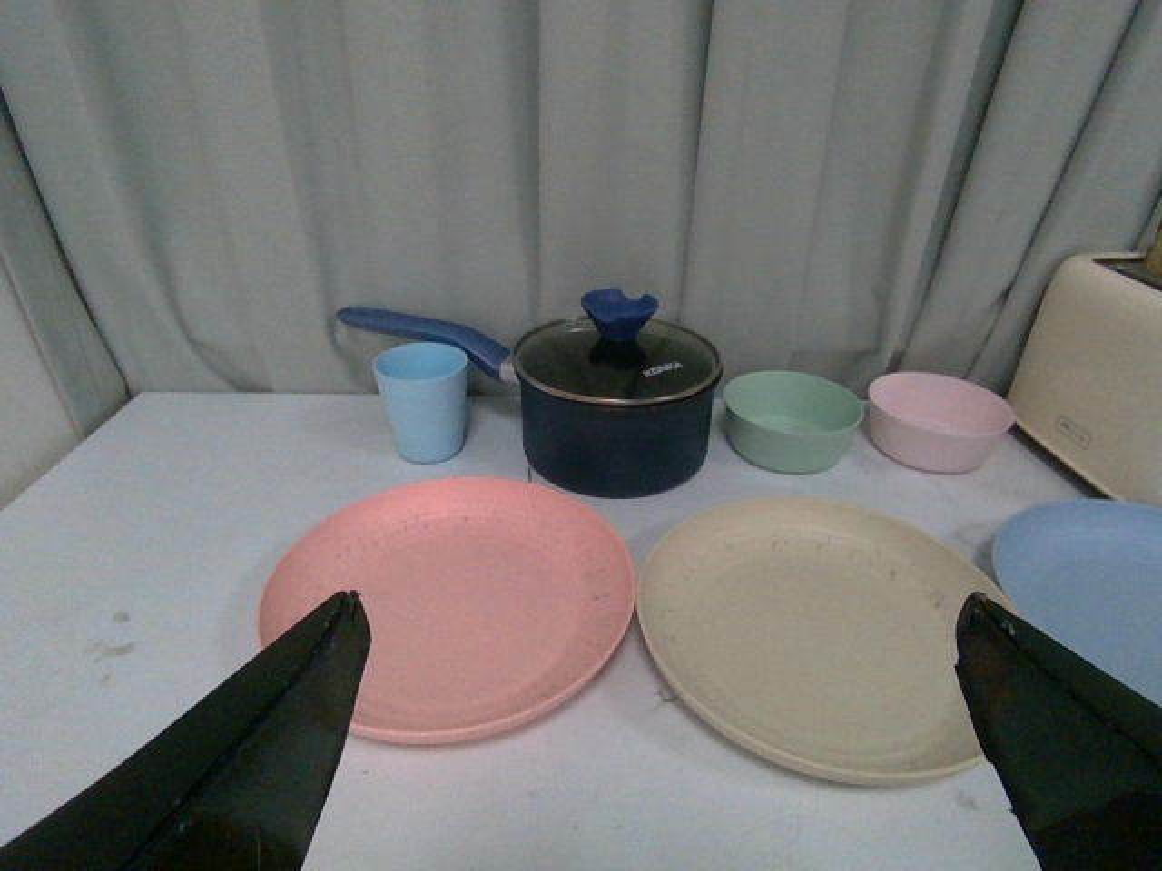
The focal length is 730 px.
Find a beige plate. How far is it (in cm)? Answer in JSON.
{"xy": [796, 616], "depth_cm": 45.1}
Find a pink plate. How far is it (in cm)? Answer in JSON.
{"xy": [498, 585], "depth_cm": 47.9}
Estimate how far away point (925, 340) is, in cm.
68.1
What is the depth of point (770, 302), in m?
0.651
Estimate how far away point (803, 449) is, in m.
0.588
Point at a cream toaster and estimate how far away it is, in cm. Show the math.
Position in the image: (1086, 381)
Edges: (1084, 256), (1084, 478)
Span in pixels = 478 - 256 = 222 px
Real span: about 18.7 cm
Depth = focal length * real span / span in pixels = 730 * 18.7 / 222 = 61.5 cm
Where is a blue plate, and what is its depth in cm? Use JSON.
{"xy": [1075, 561], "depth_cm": 51.1}
